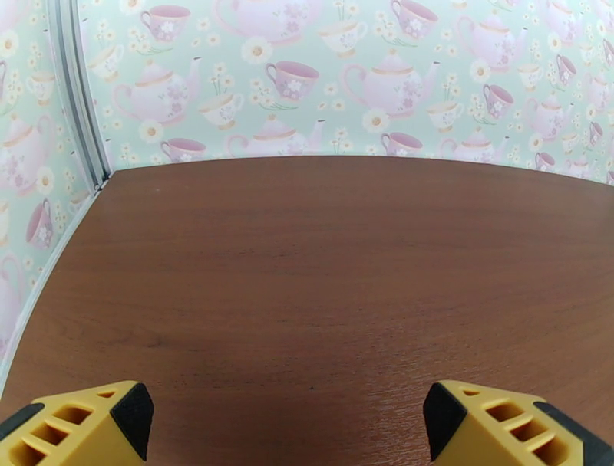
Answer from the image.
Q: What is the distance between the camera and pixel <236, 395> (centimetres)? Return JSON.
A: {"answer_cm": 18.4}
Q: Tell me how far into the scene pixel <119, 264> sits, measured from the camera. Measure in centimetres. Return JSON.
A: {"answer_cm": 26.9}
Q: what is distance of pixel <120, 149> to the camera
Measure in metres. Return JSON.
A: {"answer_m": 0.421}
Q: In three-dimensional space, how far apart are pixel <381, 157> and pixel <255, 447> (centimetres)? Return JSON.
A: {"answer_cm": 37.1}
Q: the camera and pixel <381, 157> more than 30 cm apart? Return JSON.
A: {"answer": true}
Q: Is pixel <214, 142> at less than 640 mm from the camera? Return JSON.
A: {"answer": true}
